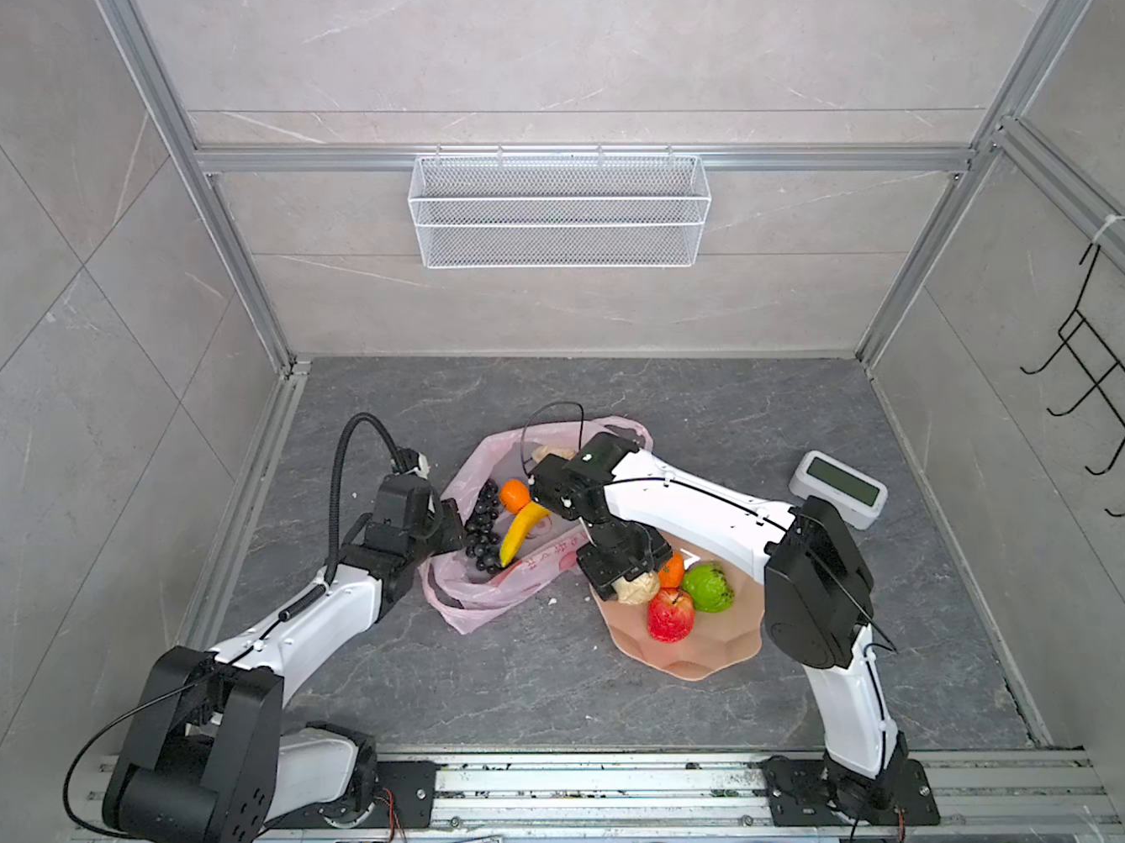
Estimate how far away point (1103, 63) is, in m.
0.753
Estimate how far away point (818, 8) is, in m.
0.799
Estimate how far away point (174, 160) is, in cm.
91.0
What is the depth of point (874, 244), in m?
1.074
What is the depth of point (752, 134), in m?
0.927
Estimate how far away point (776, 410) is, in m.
1.149
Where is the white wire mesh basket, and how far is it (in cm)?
(464, 217), 90.1 cm
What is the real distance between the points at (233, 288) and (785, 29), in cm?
96.5
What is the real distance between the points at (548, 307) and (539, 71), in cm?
43.0
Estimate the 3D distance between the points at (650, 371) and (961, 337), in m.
0.524
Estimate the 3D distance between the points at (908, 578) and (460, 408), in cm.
79.5
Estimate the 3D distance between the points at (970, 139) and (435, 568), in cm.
102.1
